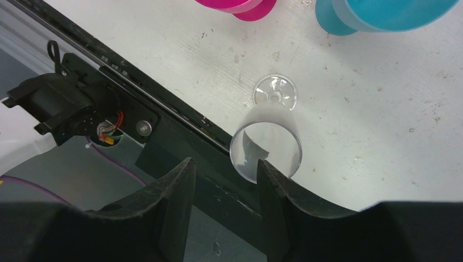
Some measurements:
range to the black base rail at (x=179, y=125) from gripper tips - 285 millimetres.
